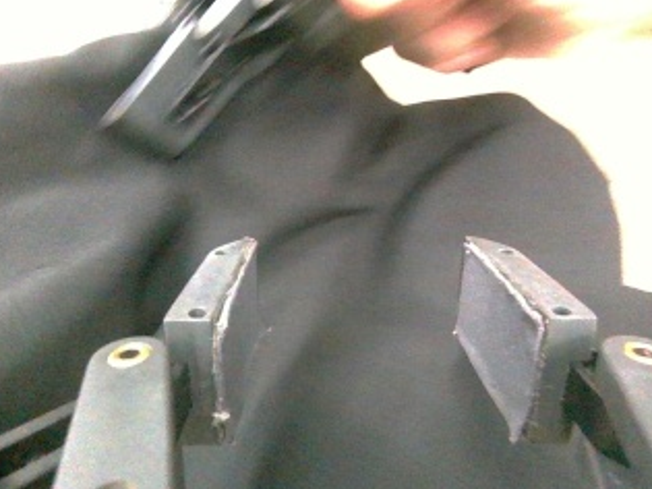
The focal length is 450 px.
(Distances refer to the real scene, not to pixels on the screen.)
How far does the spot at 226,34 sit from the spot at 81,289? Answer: 124 millimeters
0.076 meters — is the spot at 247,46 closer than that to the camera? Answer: No
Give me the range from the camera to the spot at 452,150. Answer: 253 millimeters
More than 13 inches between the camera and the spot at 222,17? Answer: No
